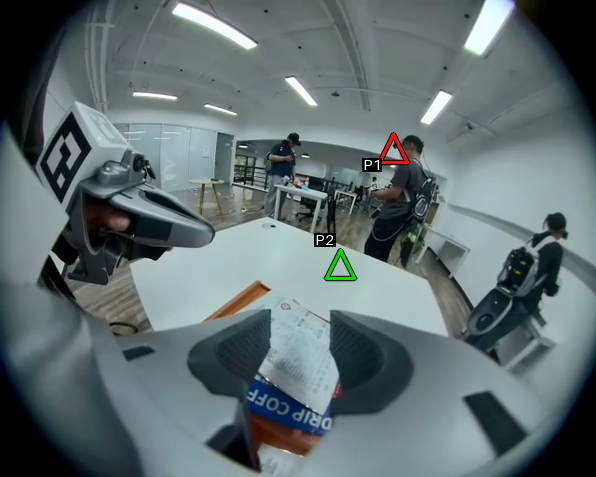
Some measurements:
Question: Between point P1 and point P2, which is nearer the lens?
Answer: Point P2

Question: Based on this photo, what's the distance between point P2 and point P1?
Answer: Around 14.5 feet

